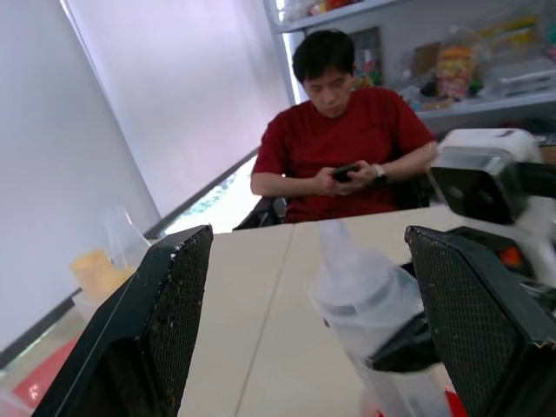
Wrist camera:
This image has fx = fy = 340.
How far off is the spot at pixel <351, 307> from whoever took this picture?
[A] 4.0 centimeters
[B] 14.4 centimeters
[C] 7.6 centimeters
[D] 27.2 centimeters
B
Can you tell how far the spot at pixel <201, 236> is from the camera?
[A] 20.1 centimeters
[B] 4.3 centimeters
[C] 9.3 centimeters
C
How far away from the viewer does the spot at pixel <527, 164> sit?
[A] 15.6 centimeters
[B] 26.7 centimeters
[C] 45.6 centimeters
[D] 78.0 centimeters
A
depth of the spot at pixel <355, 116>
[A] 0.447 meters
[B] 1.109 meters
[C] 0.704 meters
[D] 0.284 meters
B
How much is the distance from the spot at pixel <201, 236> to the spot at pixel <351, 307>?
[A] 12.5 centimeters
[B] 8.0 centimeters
B
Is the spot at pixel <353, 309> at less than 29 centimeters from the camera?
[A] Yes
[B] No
A
